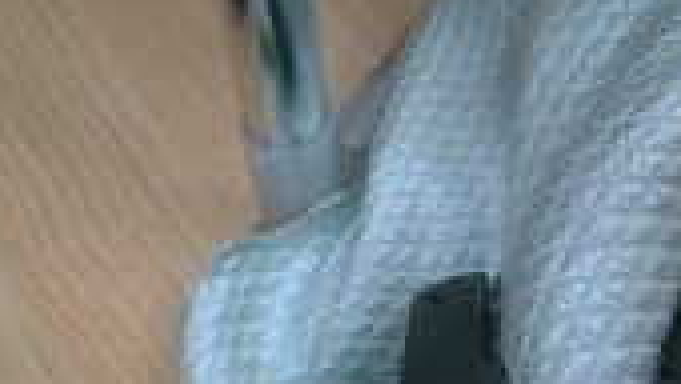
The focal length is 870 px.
- Please identify which of the spot at (90, 82) and the pale green waffle-weave cloth near (638, 166) is nearest the camera.
- The pale green waffle-weave cloth near (638, 166) is closer.
- how far away is the spot at (394, 38) from the pale green waffle-weave cloth near (638, 166)
- Close to 0.081 metres.
- Report the depth value at the spot at (322, 198).
- Maybe 0.115 metres.
- Tell me the distance from the viewpoint to the spot at (594, 242).
- I'd estimate 0.080 metres.
